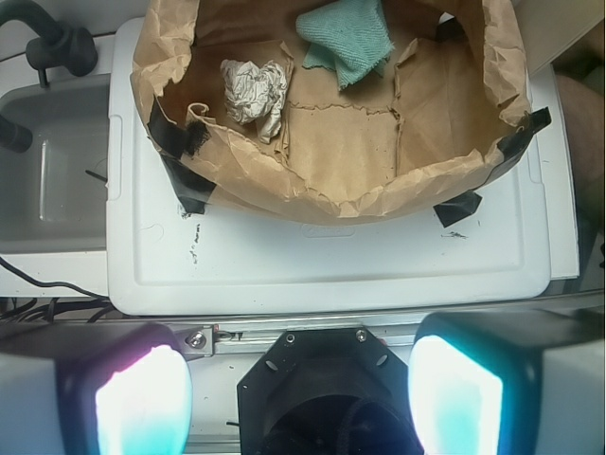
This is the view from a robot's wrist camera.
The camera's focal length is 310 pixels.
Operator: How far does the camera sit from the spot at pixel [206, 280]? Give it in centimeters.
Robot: 29.0 cm
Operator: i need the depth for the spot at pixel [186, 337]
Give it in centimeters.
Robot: 28.2 cm
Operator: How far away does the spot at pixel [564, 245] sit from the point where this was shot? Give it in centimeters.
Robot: 29.0 cm
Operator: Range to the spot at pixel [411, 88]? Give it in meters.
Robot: 0.292 m
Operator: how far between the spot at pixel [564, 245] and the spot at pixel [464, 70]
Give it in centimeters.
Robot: 19.9 cm
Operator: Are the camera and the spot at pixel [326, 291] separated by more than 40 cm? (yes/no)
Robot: no
